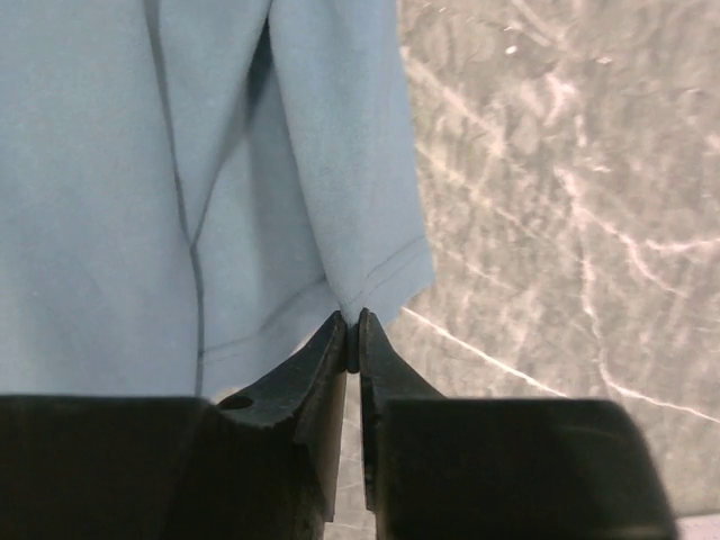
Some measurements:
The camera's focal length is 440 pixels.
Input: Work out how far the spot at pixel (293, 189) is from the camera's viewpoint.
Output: 19.8 cm
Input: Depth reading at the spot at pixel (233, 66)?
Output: 16.7 cm
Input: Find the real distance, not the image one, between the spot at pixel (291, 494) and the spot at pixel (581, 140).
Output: 23.9 cm
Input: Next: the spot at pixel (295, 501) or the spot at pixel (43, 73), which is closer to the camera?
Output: The spot at pixel (295, 501)
